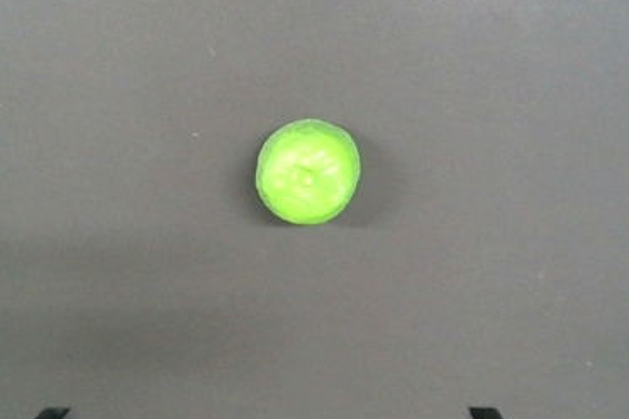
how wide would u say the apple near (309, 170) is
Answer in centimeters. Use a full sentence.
The span of the apple near (309, 170) from edge to edge is 7.3 centimeters.
